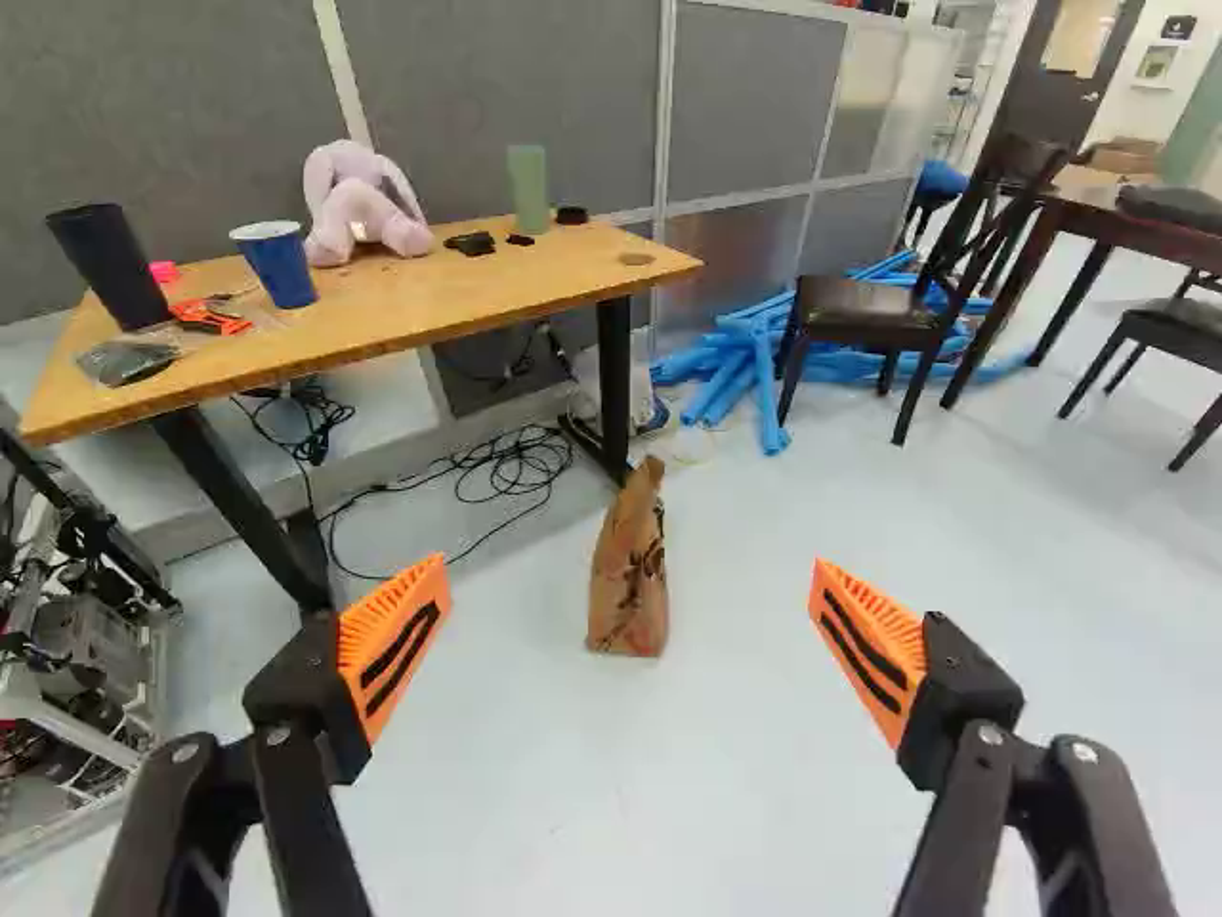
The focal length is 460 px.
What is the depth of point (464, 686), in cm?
99.0
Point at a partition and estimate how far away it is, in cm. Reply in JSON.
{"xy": [514, 98], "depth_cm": 111.2}
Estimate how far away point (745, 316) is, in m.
2.046
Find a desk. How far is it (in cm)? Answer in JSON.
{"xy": [466, 298], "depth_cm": 78.3}
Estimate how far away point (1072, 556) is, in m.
1.264
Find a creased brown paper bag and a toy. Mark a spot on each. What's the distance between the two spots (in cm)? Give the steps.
Creased brown paper bag: pixel (631, 570), depth ≈ 89.8 cm
Toy: pixel (361, 205), depth ≈ 89.3 cm
Offset across the image ≈ 89.3 cm
Depth offset = 89.8 - 89.3 = 0.5 cm
Distance = sqrt(offset across the image^2 + depth offset^2) = sqrt(89.3^2 + 0.5^2) = 89.3 cm
